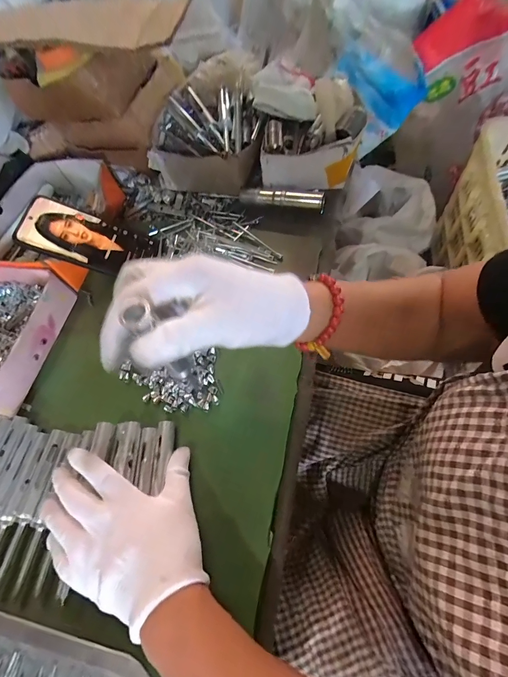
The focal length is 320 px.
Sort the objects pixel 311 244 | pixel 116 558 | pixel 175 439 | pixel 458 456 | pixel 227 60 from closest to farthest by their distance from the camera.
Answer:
1. pixel 458 456
2. pixel 116 558
3. pixel 175 439
4. pixel 311 244
5. pixel 227 60

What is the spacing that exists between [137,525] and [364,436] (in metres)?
0.305

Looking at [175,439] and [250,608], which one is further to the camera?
[175,439]

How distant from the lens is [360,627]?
1.146 ft

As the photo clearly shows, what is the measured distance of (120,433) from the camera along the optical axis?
1.079 feet

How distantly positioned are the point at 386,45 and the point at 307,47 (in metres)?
0.185

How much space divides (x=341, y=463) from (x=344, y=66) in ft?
2.370

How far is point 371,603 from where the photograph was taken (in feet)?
1.174

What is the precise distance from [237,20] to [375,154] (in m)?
0.764

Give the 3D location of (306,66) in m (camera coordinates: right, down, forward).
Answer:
(0.131, -0.680, 0.790)

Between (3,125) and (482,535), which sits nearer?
(482,535)

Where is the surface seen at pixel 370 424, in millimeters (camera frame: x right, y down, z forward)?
(163, 121, 445)

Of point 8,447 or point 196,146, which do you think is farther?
point 196,146

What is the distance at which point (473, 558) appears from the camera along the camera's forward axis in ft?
0.600

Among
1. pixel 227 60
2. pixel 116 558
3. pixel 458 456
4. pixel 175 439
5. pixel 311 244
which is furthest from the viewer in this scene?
pixel 227 60

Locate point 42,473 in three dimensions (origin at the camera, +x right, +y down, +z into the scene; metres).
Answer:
(-0.220, 0.140, 0.329)

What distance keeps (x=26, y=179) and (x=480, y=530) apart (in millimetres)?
670

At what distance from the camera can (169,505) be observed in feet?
0.916

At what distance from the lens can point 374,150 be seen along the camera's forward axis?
0.796m

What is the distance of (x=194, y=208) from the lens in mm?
484

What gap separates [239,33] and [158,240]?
1.158 meters

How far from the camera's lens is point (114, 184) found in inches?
18.64

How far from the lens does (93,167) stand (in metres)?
0.472
